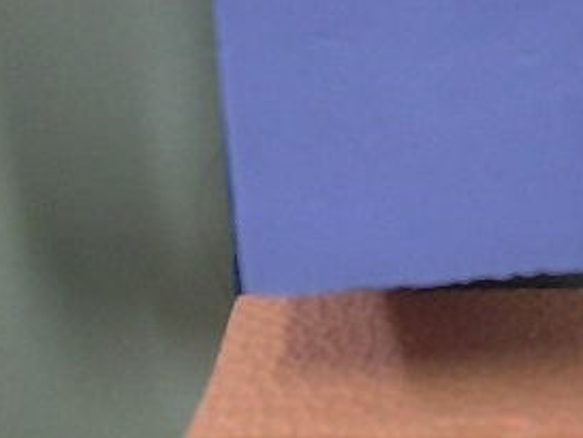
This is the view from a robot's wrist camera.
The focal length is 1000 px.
I'd like the distance from the camera to the surface at (426,28). [centimetres] about 10.5 cm
In this image, which is closer: the surface at (323,9) or the surface at (103,432)? the surface at (323,9)
i need the depth for the surface at (28,33)
[centimetres] about 17.3 cm
